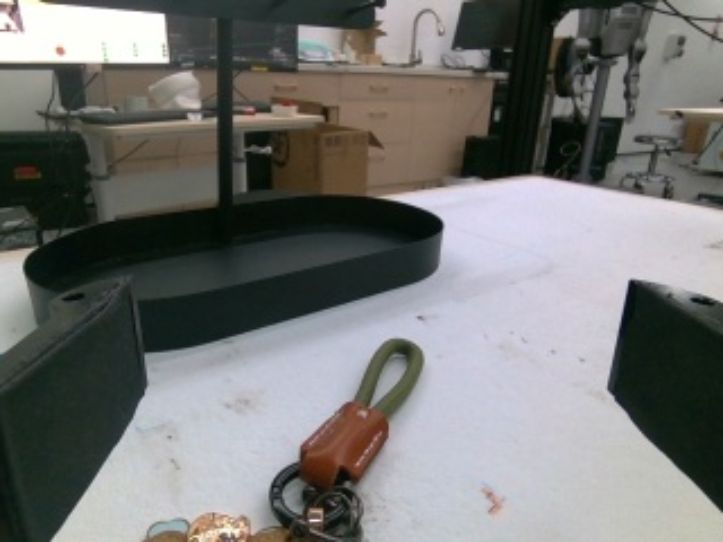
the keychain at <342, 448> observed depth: 17.2 cm
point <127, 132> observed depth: 130.7 cm
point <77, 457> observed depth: 6.5 cm
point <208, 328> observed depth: 25.7 cm
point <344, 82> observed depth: 288.6 cm
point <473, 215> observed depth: 55.6 cm
